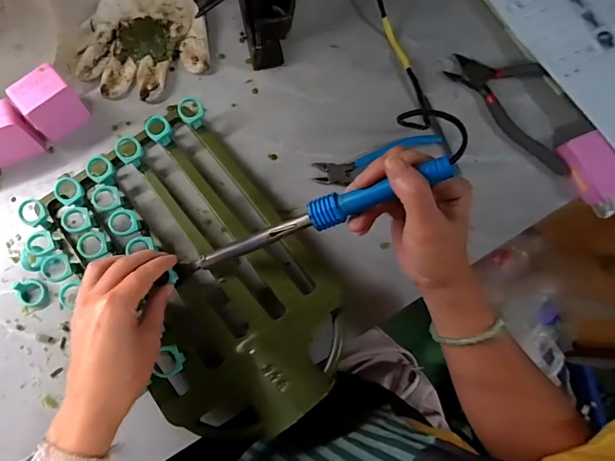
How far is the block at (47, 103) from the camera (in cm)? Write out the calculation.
Endpoints: (25, 75), (73, 132)
Physical size ≈ 8.0 cm
Size in the image = √((73 - 25)² + (132 - 75)²) = 75 px
Focal length ≈ 420 px
Distance = focal length × physical size / size in the image = 420 × 8.0 / 75 = 44.8 cm
